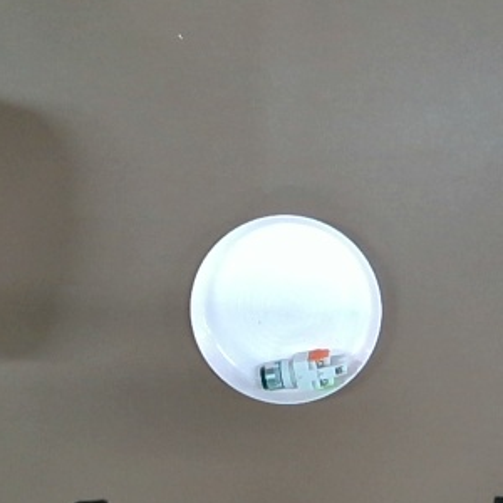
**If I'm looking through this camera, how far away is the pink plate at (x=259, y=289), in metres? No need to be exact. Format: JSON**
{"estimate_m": 0.64}

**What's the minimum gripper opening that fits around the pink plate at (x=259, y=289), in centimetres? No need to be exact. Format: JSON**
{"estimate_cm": 19}

